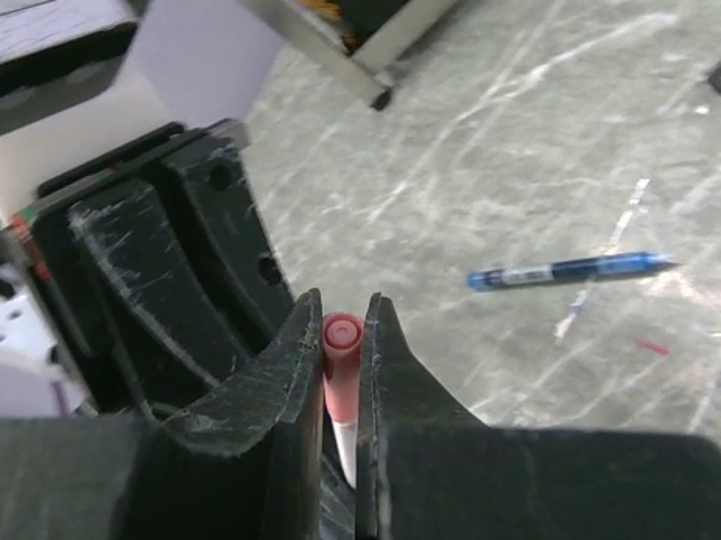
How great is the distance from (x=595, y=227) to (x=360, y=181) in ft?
0.731

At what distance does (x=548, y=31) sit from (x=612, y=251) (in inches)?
7.01

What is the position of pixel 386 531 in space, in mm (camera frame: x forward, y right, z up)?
(31, 1, -13)

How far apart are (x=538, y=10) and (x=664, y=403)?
28.9 cm

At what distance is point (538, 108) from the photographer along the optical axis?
1.307ft

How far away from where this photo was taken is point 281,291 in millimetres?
190

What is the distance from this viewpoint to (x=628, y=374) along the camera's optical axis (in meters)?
0.301

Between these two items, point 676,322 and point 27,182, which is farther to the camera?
point 676,322

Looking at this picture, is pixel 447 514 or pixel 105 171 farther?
pixel 105 171

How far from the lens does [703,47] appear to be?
12.91 inches

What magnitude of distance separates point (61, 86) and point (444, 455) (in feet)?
0.488

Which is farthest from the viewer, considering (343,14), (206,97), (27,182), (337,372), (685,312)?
(206,97)

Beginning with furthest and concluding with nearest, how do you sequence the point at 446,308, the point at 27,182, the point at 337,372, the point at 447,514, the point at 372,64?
the point at 372,64
the point at 446,308
the point at 27,182
the point at 337,372
the point at 447,514

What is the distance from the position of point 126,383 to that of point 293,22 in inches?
13.26

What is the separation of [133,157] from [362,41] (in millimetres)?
363

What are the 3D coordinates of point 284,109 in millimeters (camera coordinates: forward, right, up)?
(654, -82, 173)

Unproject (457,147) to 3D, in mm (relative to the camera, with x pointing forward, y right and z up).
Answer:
(442, 70, 90)

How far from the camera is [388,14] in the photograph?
0.479m

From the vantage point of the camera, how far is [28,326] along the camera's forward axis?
0.412m

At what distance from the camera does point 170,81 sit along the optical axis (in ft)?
2.259

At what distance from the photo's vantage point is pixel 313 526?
90mm

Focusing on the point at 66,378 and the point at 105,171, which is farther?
the point at 66,378

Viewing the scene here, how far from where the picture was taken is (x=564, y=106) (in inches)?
15.10
